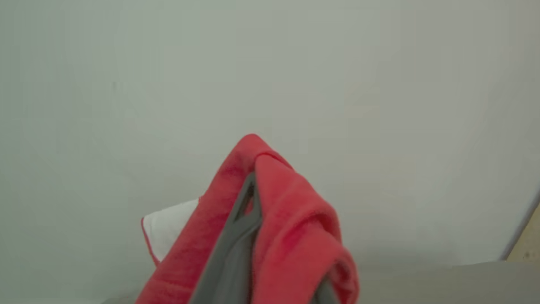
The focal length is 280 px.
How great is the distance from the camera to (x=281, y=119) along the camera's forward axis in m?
0.568

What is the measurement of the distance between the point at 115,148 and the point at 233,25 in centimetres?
31.0

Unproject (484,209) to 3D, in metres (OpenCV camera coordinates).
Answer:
(0.677, 0.183, 0.847)

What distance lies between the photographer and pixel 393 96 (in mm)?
612

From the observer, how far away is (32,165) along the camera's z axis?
469 millimetres

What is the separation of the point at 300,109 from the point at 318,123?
5.4 cm

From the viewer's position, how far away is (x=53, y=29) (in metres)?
0.397

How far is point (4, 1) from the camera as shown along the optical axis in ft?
1.196

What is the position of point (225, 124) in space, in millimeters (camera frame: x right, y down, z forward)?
(-89, -55, 541)

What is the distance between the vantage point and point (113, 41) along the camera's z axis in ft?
1.404

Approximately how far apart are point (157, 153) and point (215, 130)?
11.9 cm

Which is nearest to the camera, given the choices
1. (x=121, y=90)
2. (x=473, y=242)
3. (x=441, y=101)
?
(x=121, y=90)

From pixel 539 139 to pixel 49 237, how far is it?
128.8cm

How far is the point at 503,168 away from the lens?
2.602 feet

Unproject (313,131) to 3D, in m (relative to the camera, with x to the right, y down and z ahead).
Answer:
(0.094, -0.044, 0.597)

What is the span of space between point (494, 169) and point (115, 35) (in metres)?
1.006

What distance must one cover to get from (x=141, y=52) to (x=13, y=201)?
362 mm

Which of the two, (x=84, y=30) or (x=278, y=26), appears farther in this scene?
(x=278, y=26)

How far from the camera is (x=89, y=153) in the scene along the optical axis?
0.491 meters

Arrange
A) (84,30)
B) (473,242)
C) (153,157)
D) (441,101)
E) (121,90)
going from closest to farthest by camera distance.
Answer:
(84,30)
(121,90)
(153,157)
(441,101)
(473,242)

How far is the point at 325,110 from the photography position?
58.5 cm

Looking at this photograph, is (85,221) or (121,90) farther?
(85,221)

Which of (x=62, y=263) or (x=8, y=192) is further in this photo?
(x=62, y=263)
